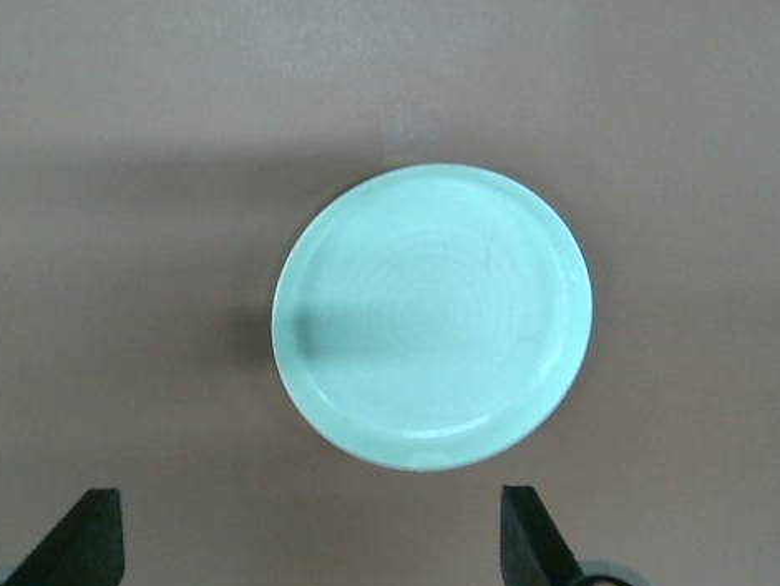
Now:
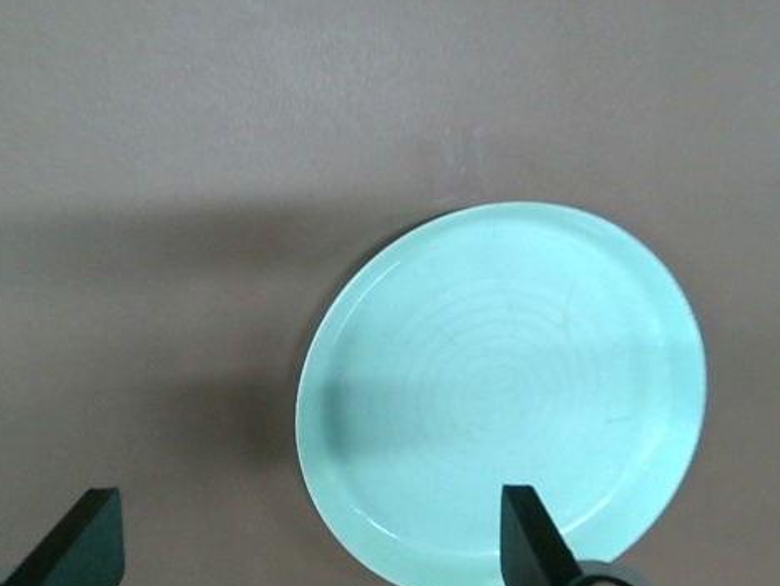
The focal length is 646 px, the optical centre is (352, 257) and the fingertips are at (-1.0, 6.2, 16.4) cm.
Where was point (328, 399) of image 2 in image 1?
[299, 310]
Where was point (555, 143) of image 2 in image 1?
[485, 119]
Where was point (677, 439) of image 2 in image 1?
[569, 356]
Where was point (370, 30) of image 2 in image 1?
[340, 24]
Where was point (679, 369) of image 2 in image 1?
[574, 301]
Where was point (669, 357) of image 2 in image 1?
[567, 291]
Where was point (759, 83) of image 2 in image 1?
[653, 77]
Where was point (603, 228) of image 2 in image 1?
[519, 190]
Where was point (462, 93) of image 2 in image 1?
[412, 76]
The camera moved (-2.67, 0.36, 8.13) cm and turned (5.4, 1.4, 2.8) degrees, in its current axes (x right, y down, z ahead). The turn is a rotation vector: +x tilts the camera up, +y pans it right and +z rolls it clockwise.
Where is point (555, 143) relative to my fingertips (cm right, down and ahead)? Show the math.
In image 1: (485, 119)
Lens distortion: small
Corrected for the turn = (485, 119) rotated by (-5.4, -1.4, -2.8) degrees = (461, 176)
Parallax in x = 461 - 555 = -94 px
Pixels from centre = 461 - 352 = 109 px
Depth = (focal length · move right - pixels from centre · move ahead) / parallax = (646 · (-2.67) - 109 · 8.13) / (-94) = (-1724.82 - 886.17) / (-94) = -2610.99 / (-94) = 27.8 cm
Right of the camera = (x - centre x) · depth / focal length = (555 - 352) · 27.8 / 646 = 8.7 cm
Down from the camera = (y - centre y) · depth / focal length = (143 - 257) · 27.8 / 646 = -4.9 cm
Offset = (right, down, depth) - fingertips = (8.7, -4.9, 27.8) - (-1.0, 6.2, 16.4) = (9.7, -11.1, 11.4) cm
Would closing now pinch that exact spot? no
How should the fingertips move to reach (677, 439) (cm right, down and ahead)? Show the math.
In image 1: (569, 356)
Lens distortion: small
Corrected for the turn = (569, 356) rotated by (-5.4, -1.4, -2.8) degrees = (561, 408)
Parallax in x = 561 - 677 = -116 px
Pixels from centre = 561 - 352 = 209 px
Depth = (focal length · move right - pixels from centre · move ahead) / parallax = (646 · (-2.67) - 209 · 8.13) / (-116) = (-1724.82 - 1699.17) / (-116) = -3423.99 / (-116) = 29.5 cm
Right of the camera ≈ 15.0 cm
Down from the camera ≈ 8.4 cm
Offset = (right, down, depth) - fingertips = (15.0, 8.4, 29.5) - (-1.0, 6.2, 16.4) = (16.0, 2.2, 13.1) cm
Would closing now pinch that exact spot? no
